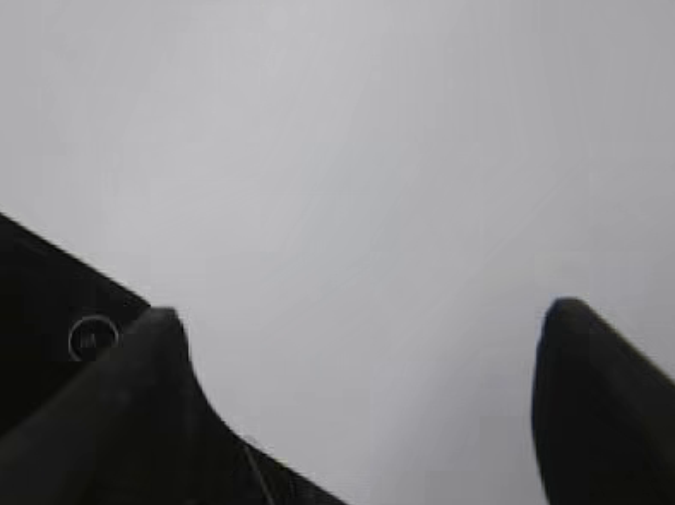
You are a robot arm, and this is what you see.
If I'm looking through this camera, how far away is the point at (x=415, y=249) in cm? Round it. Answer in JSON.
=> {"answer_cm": 31}
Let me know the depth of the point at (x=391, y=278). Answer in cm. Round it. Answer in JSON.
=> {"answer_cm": 31}
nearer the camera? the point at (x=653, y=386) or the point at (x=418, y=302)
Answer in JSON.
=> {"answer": "point at (x=653, y=386)"}
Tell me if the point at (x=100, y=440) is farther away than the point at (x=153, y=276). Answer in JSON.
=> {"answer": false}
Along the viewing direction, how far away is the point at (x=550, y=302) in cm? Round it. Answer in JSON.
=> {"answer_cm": 31}
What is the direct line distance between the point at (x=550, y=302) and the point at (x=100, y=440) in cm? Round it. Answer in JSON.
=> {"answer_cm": 24}
